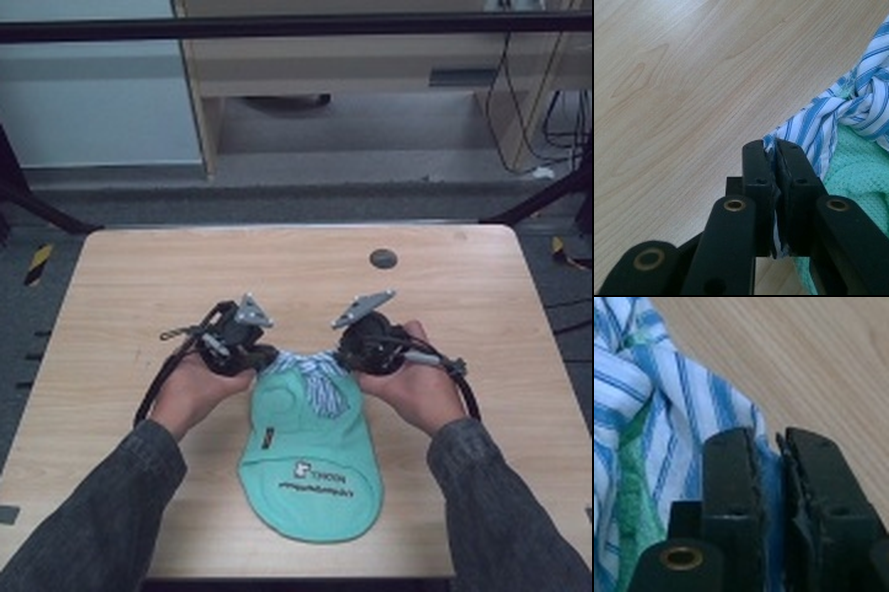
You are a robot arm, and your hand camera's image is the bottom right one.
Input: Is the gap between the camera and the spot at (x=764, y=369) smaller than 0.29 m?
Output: Yes
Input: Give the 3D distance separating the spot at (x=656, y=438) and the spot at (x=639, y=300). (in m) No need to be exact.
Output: 0.03 m
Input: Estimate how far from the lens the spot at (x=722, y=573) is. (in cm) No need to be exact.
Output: 7 cm
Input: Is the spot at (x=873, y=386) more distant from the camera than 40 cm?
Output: No
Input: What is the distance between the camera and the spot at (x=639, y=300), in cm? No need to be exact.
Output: 12 cm
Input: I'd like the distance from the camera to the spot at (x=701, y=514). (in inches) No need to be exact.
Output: 3 in
